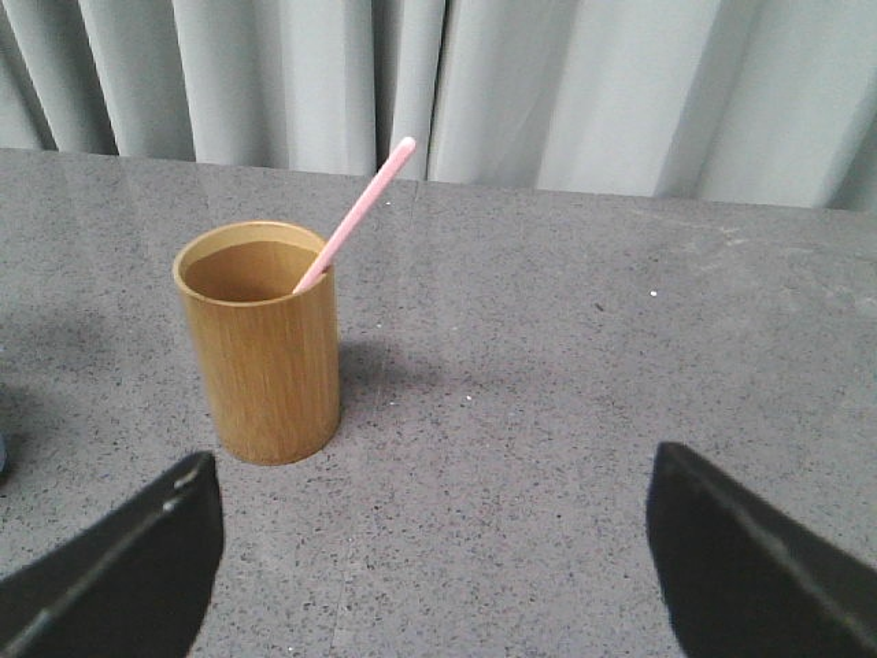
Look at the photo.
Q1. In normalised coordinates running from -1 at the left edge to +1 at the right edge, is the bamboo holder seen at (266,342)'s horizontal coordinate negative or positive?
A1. negative

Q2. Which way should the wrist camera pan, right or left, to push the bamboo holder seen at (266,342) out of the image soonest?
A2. right

